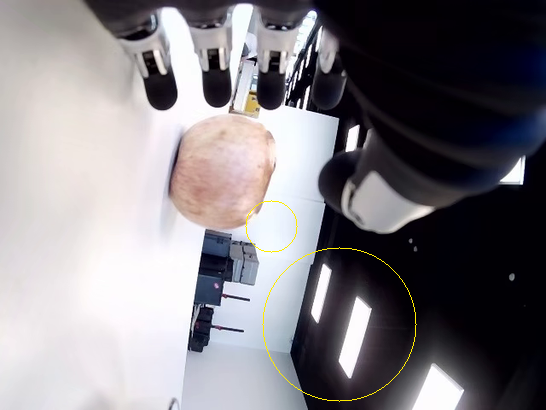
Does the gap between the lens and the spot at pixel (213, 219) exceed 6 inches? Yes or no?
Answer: yes
